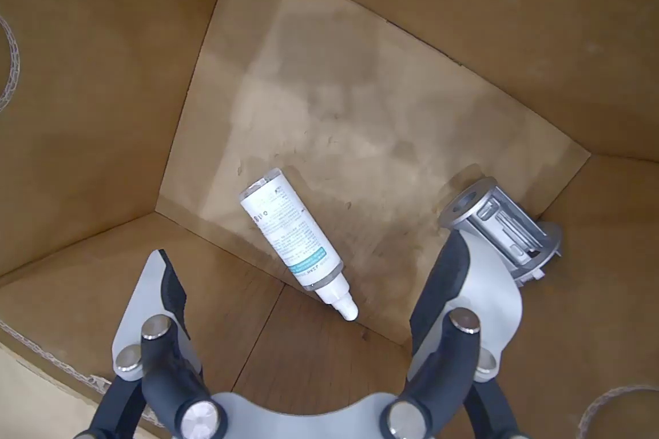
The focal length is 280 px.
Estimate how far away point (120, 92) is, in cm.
16.2
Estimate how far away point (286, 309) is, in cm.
23.8
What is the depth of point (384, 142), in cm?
21.0
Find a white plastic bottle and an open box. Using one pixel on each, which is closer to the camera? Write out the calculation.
White plastic bottle: at (294, 243), depth ≈ 20.8 cm
Open box: at (102, 62), depth ≈ 14.0 cm
Comparison: 14.0 < 20.8
Closer: open box
